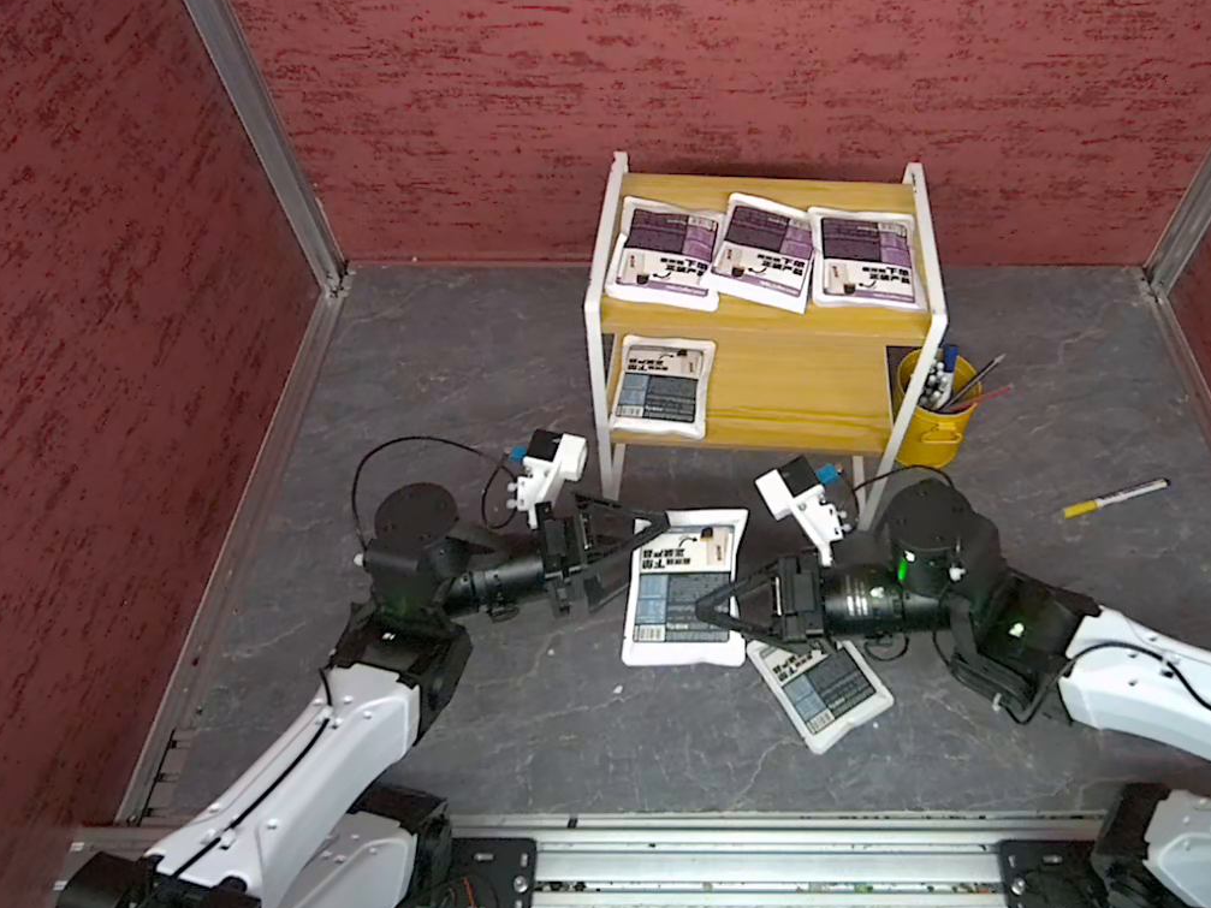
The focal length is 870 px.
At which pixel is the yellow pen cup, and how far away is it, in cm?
(948, 386), 98.3 cm
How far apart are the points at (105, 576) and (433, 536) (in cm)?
43.1
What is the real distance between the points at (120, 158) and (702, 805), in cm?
82.1
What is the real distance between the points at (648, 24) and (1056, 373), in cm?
66.9
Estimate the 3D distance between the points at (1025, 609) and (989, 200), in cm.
71.4
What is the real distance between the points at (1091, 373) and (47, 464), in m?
1.129
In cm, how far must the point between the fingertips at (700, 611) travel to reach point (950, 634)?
19.4
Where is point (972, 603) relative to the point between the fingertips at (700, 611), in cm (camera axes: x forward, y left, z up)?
-10.1, -18.3, 3.6
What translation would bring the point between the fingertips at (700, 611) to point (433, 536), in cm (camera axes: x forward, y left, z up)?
-7.6, 18.6, 7.5
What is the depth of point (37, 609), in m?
0.729
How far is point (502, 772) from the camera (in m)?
0.815
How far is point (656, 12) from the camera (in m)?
0.965
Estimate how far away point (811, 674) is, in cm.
86.4
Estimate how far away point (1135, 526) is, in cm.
98.8
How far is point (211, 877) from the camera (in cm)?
43.3
